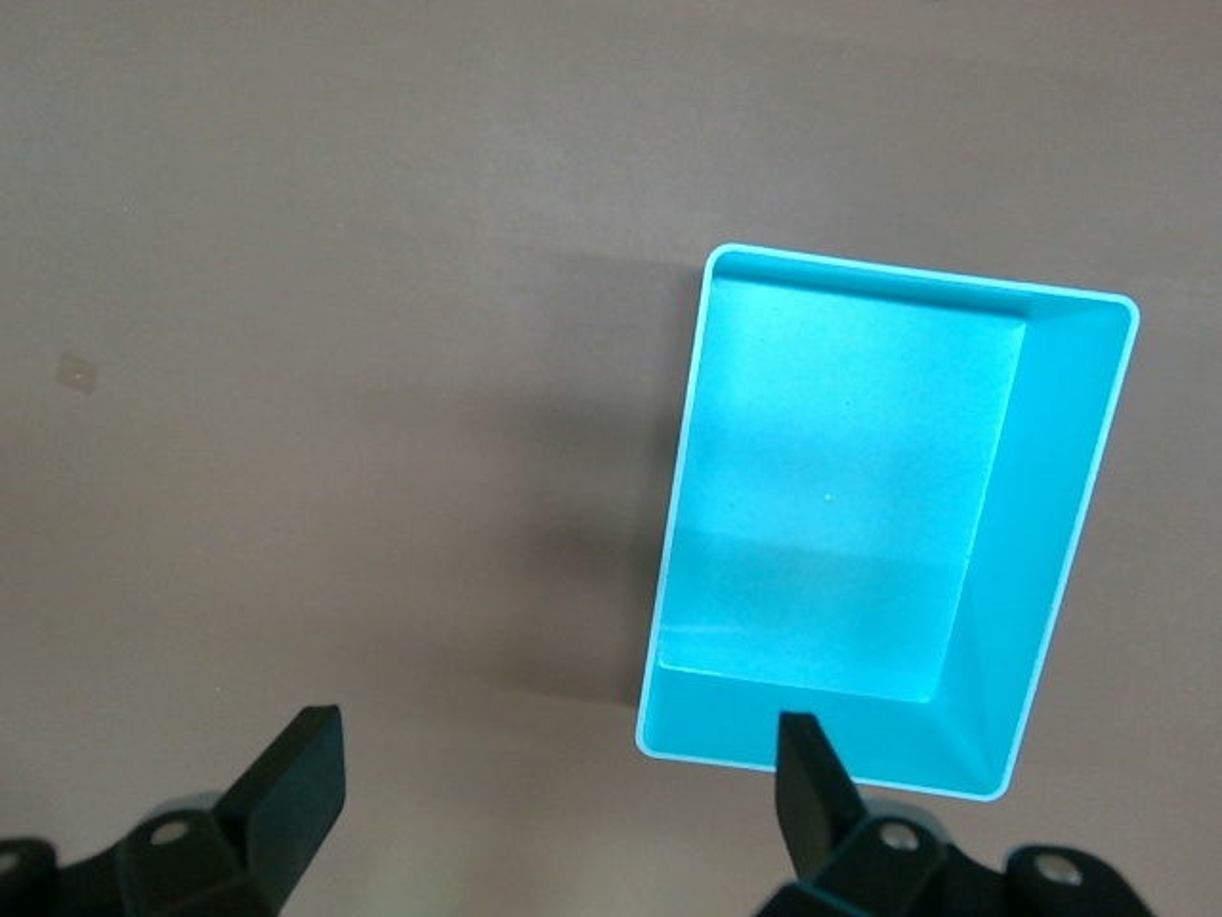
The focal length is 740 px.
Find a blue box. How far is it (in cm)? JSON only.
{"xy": [892, 438], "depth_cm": 52.6}
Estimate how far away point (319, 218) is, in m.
0.505
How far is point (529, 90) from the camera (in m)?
0.483
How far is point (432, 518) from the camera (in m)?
0.549
